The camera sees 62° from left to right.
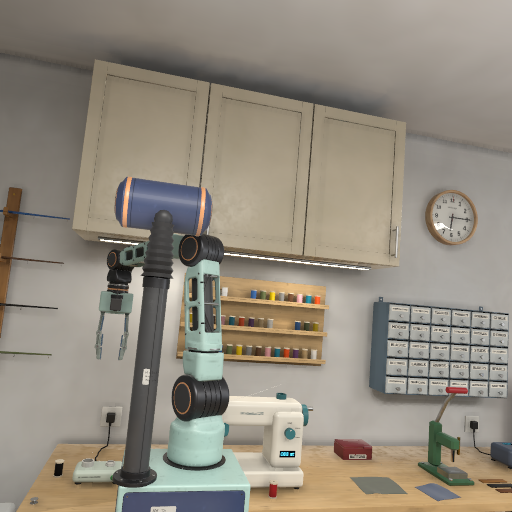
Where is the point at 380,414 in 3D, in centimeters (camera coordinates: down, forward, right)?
(79.8, 216.0, 62.7)

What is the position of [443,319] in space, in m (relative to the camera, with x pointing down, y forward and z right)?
(0.310, 2.091, 0.914)

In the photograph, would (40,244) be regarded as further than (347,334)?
No

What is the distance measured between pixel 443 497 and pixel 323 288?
0.980 m

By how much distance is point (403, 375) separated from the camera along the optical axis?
204.3 centimetres

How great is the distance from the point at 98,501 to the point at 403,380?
4.574 feet

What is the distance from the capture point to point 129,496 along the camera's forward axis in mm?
848

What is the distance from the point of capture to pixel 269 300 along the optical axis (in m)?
2.004

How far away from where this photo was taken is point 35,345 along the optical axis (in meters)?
1.811

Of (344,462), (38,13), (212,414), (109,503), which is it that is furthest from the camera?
(344,462)

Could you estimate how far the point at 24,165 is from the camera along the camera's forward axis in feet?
6.107

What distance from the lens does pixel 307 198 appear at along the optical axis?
1807mm

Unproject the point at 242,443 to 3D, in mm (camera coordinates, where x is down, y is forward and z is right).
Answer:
(867, 1982, -62)

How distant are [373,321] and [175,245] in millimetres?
1369

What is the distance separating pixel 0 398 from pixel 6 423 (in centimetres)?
10.5

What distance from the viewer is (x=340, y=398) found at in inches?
83.31

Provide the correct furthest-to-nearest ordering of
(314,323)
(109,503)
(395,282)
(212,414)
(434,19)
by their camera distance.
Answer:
(395,282), (314,323), (434,19), (109,503), (212,414)

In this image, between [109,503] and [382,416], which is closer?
[109,503]

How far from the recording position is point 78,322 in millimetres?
1859

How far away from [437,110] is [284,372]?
1459 millimetres

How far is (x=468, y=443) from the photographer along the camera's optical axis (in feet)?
7.432

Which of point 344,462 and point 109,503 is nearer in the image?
point 109,503

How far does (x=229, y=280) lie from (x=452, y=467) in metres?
1.237
